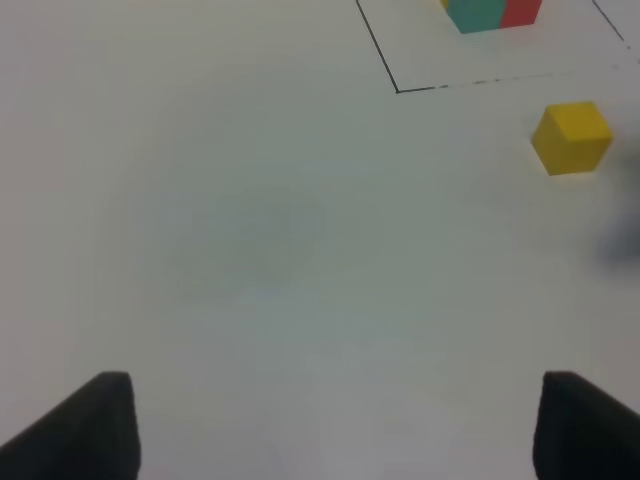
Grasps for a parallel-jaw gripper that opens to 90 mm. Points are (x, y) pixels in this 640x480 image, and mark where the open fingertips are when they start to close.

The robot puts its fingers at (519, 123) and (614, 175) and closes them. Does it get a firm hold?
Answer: Yes

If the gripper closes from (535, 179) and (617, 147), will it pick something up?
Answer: Yes

